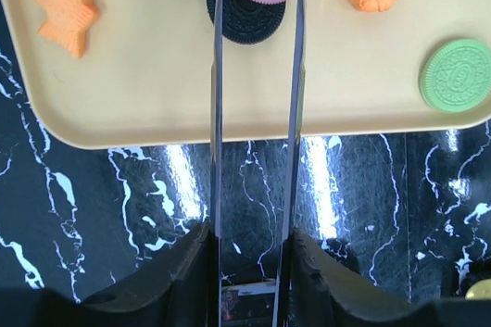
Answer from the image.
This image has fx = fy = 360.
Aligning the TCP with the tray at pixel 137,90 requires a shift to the left.
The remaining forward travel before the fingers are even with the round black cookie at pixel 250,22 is 12.8 cm.
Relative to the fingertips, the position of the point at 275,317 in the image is lower.
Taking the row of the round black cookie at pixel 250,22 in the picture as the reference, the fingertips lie below it.
